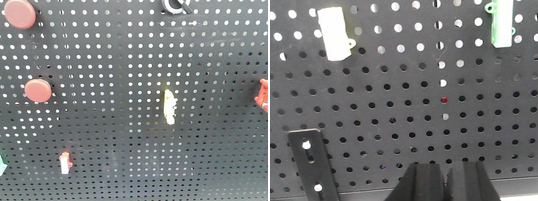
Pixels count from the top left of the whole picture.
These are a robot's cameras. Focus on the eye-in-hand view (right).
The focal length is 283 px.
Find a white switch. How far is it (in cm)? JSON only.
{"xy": [334, 33], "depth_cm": 21.3}
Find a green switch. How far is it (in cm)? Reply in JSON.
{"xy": [502, 19], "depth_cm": 21.3}
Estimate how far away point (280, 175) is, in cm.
28.0
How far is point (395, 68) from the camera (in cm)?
24.2
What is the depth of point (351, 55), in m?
0.235
